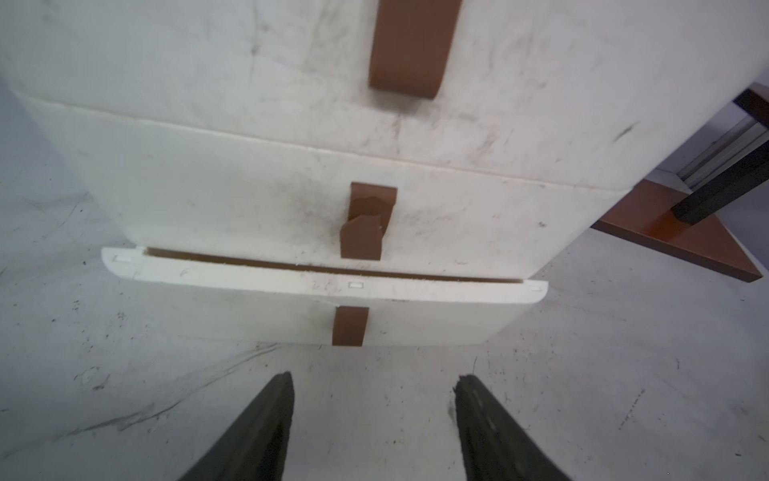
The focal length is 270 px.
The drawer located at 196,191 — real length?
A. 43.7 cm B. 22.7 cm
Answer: B
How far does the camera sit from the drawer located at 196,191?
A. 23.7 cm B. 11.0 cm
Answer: B
